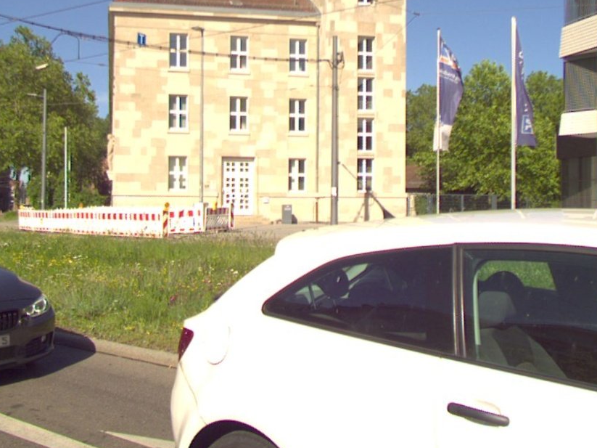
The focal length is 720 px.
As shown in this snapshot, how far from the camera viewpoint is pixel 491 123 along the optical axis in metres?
70.5

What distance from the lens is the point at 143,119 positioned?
41.0 m

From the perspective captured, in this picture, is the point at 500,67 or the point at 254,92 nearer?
the point at 254,92

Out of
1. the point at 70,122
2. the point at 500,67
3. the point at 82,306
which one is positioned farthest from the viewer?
the point at 500,67

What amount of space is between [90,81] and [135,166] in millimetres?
30601

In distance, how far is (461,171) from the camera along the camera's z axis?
68124 mm

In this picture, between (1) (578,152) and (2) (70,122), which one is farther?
(2) (70,122)

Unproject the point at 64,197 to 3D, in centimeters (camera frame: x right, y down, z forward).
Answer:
(-1622, -175, 4880)

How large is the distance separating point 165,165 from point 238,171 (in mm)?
4320

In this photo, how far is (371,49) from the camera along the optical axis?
4311 cm

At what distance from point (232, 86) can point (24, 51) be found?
1308 inches

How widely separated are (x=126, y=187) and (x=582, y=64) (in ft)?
80.4

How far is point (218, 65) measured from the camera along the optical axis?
4204 cm

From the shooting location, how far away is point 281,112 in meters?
43.1

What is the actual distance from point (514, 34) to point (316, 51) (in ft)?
69.6

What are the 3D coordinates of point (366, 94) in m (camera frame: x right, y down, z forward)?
(3.96, -7.44, 43.12)

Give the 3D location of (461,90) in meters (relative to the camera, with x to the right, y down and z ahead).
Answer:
(5.41, -4.37, 24.72)

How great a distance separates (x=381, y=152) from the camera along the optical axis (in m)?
43.1

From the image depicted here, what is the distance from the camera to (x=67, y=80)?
65956 mm

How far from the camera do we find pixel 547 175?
65278 millimetres

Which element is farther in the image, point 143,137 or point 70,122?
point 70,122

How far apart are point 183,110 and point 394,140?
1261 cm

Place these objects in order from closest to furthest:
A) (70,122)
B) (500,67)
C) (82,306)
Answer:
(82,306) → (70,122) → (500,67)
